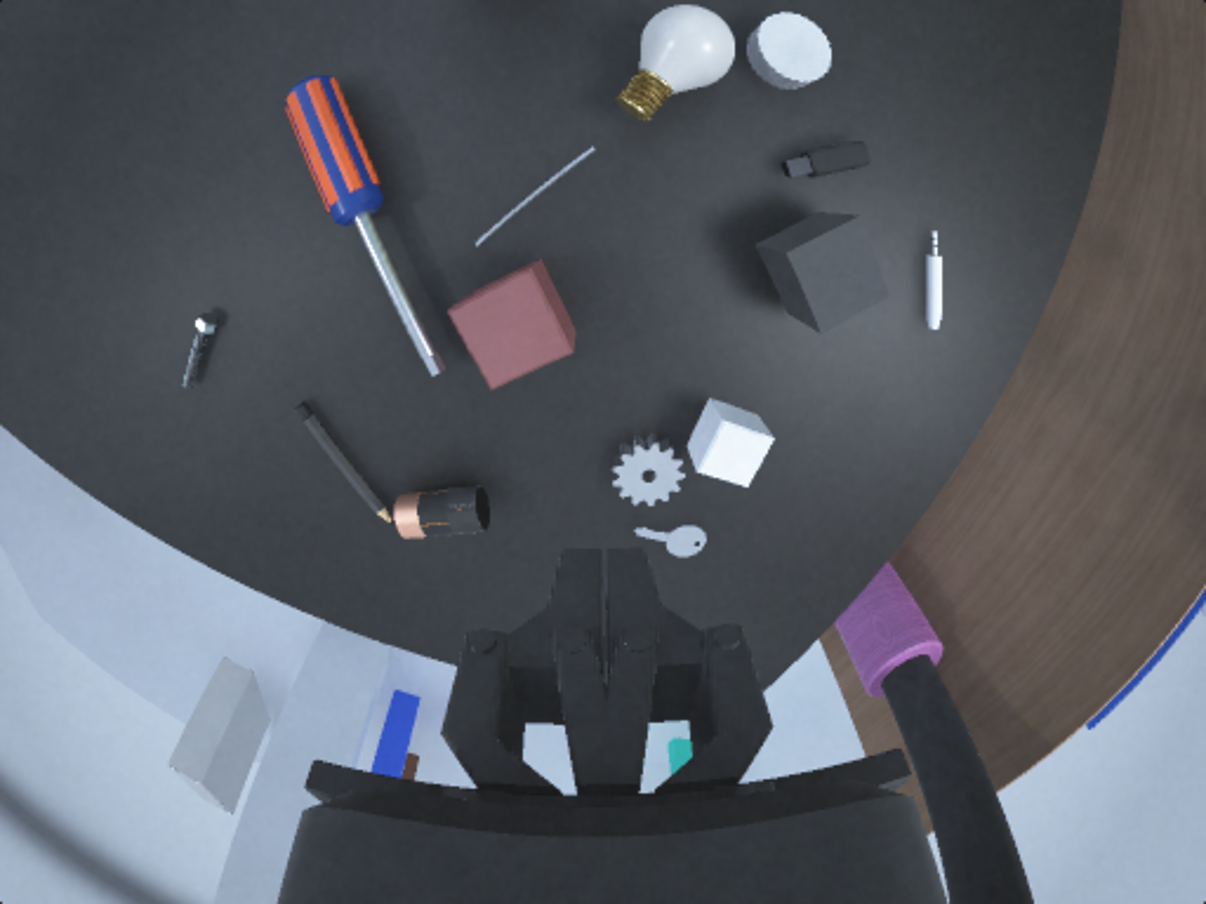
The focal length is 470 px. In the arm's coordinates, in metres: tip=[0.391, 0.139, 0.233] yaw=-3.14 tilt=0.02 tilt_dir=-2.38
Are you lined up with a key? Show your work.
Key: pixel (677, 537)
Where the gripper would land: (596, 368)
Gap right in the picture ≈ 0.047 m
Gap up in the picture ≈ -0.106 m
Picture right, in the arm's axes = (cos(yaw), sin(yaw)) = (cos(-3.14), sin(-3.14)) = (-1.000, -0.002)
Picture up, in the arm's axes = (-sin(yaw), cos(yaw)) = (0.002, -1.000)
Move = gap right * picture right + gap up * picture up = 0.047 * (-1.000, -0.002) + (-0.106) * (0.002, -1.000) = (-0.047, 0.106) m
Goal = tip + move = (0.391, 0.139) + (-0.047, 0.106) = (0.344, 0.245) m
Length of the move = sqrt((-0.047)^2 + 0.106^2) = 0.116 m
Lined up (within 0.02 m)? 0.116 >= 0.02, so no
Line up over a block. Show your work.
Block: pixel (729, 443)
Where the gripper would land: (596, 368)
Gap right in the picture ≈ 0.062 m
Gap up in the picture ≈ -0.027 m
Picture right, in the arm's axes = (cos(yaw), sin(yaw)) = (cos(-3.14), sin(-3.14)) = (-1.000, -0.002)
Picture up, in the arm's axes = (-sin(yaw), cos(yaw)) = (0.002, -1.000)
Move = gap right * picture right + gap up * picture up = 0.062 * (-1.000, -0.002) + (-0.027) * (0.002, -1.000) = (-0.062, 0.027) m
Goal = tip + move = (0.391, 0.139) + (-0.062, 0.027) = (0.329, 0.166) m
Length of the move = sqrt((-0.062)^2 + 0.027^2) = 0.068 m
Already lined up (within 0.02 m)? 0.068 >= 0.02, so no
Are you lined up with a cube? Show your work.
Cube: pixel (514, 326)
Where the gripper would land: (596, 368)
Gap right in the picture ≈ -0.032 m
Gap up in the picture ≈ 0.033 m
Picture right, in the arm's axes = (cos(yaw), sin(yaw)) = (cos(-3.14), sin(-3.14)) = (-1.000, -0.002)
Picture up, in the arm's axes = (-sin(yaw), cos(yaw)) = (0.002, -1.000)
Move = gap right * picture right + gap up * picture up = -0.032 * (-1.000, -0.002) + 0.033 * (0.002, -1.000) = (0.032, -0.033) m
Goal = tip + move = (0.391, 0.139) + (0.032, -0.033) = (0.423, 0.106) m
Length of the move = sqrt(0.032^2 + (-0.033)^2) = 0.046 m
Lined up (within 0.02 m)? 0.046 >= 0.02, so no
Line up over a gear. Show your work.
Gear: pixel (648, 460)
Where the gripper would land: (596, 368)
Gap right in the picture ≈ 0.026 m
Gap up in the picture ≈ -0.046 m
Picture right, in the arm's axes = (cos(yaw), sin(yaw)) = (cos(-3.14), sin(-3.14)) = (-1.000, -0.002)
Picture up, in the arm's axes = (-sin(yaw), cos(yaw)) = (0.002, -1.000)
Move = gap right * picture right + gap up * picture up = 0.026 * (-1.000, -0.002) + (-0.046) * (0.002, -1.000) = (-0.026, 0.046) m
Goal = tip + move = (0.391, 0.139) + (-0.026, 0.046) = (0.365, 0.185) m
Length of the move = sqrt((-0.026)^2 + 0.046^2) = 0.053 m
Already lined up (within 0.02 m)? 0.053 >= 0.02, so no
